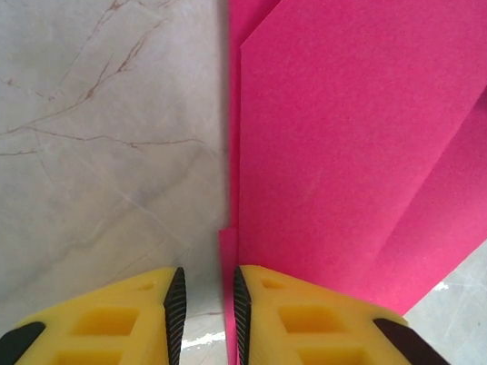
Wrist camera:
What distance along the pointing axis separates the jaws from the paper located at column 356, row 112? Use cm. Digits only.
1.4
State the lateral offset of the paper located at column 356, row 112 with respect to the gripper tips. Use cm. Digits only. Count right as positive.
3.6
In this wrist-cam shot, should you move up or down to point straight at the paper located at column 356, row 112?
up
